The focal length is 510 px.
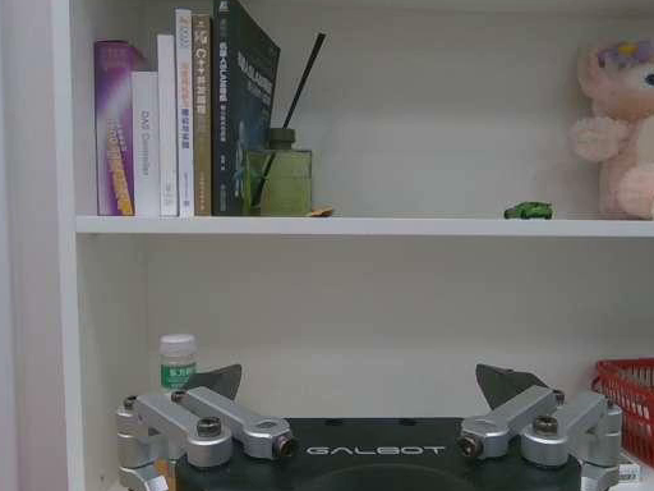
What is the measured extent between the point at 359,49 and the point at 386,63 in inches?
1.82

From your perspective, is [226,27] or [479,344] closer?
[226,27]

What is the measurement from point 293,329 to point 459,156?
14.89 inches

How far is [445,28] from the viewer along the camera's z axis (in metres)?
0.782

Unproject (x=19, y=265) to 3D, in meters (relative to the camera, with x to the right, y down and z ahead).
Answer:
(-0.475, 0.031, 0.780)

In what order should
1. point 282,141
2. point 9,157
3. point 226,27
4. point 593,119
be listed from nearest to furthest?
point 226,27, point 282,141, point 593,119, point 9,157

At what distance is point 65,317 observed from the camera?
54.4 centimetres

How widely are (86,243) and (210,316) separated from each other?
0.264m

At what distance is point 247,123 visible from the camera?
25.83 inches

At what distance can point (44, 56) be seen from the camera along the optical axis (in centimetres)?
72.8

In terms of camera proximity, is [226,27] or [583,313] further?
[583,313]

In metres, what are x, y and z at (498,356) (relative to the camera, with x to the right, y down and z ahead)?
(0.277, 0.179, 0.804)

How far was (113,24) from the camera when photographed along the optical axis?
2.119 ft

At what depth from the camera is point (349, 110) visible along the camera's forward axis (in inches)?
30.90

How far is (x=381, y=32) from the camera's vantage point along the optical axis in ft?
2.554

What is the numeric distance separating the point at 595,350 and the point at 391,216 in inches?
16.18

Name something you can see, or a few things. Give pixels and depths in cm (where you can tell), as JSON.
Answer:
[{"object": "green-lidded small jar", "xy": [176, 361]}, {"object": "green bottle", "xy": [276, 175], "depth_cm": 66.6}, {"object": "pink plush bear", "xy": [650, 137], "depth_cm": 69.4}]

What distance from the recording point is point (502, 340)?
0.814m
